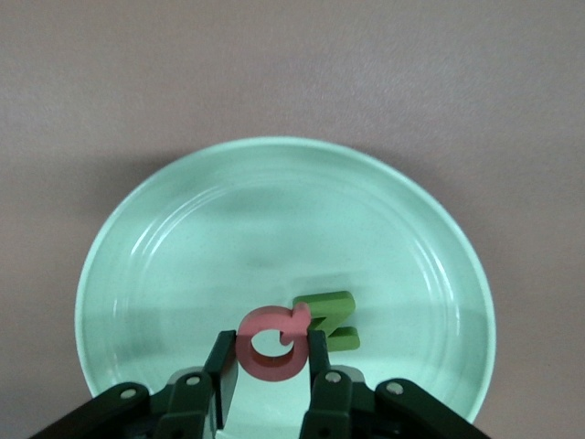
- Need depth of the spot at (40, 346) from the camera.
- 0.203 metres.
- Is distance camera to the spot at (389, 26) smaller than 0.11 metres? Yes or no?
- No.
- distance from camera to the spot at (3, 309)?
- 0.199 metres.
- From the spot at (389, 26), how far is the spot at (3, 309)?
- 0.253 metres.
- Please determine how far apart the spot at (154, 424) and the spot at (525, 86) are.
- 0.197 metres.
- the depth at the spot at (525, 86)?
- 0.158 metres.
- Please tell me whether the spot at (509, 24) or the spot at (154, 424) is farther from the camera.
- The spot at (509, 24).
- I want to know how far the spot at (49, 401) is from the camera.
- 0.211 metres.
